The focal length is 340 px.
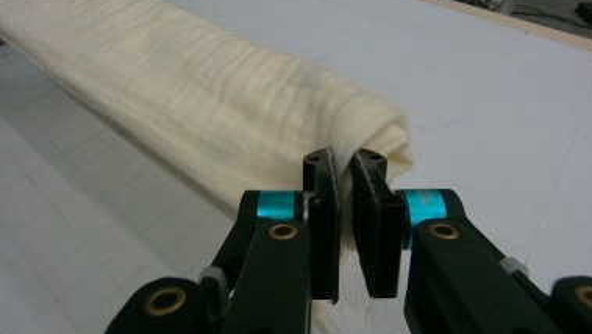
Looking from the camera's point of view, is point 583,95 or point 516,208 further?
point 583,95

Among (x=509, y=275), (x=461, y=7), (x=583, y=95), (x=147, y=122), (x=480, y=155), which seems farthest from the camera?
(x=461, y=7)

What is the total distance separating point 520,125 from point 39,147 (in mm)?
349

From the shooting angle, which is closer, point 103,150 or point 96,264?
point 96,264

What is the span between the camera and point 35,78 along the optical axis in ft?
0.992

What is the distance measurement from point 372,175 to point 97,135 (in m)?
0.234

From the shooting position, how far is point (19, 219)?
0.204m

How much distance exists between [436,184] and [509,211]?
4.4 centimetres

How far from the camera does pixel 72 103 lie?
27.6 centimetres

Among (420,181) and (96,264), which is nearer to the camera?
(96,264)

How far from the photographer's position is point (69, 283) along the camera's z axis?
0.582 feet

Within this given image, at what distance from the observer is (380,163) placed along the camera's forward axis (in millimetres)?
93

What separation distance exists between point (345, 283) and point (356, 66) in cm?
19.9

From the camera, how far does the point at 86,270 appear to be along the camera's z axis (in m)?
0.182

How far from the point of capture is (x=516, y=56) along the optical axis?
305 mm

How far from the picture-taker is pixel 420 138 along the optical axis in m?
0.240

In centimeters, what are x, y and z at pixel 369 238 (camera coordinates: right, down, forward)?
(1.8, 1.7, 8.1)

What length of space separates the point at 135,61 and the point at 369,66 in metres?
0.203

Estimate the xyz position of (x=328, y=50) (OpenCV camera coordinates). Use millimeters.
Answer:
(31, -110, 320)

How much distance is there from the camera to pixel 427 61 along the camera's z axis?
0.996ft

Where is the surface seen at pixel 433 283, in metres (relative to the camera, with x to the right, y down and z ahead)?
(0.025, 0.021, 0.062)

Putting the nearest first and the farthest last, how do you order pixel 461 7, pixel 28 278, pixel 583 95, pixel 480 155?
pixel 28 278, pixel 480 155, pixel 583 95, pixel 461 7

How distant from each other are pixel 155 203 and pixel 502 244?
202 mm
